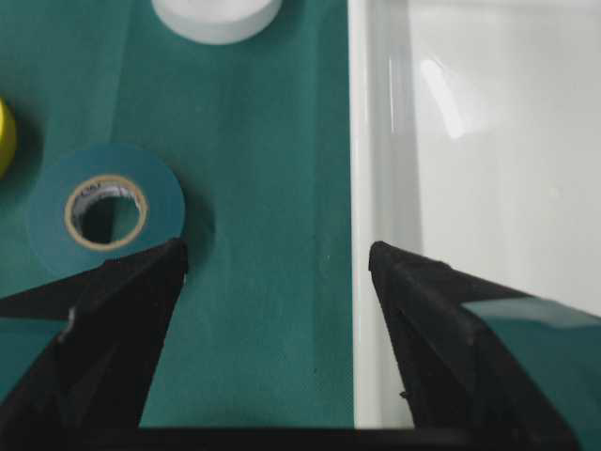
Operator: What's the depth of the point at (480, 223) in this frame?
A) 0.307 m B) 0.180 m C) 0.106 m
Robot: A
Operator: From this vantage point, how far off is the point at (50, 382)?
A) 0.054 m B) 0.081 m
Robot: B
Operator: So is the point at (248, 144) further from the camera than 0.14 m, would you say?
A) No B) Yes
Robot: B
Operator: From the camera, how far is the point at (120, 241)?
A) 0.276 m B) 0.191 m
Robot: A
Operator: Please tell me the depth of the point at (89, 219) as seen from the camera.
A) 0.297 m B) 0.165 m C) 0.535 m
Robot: A
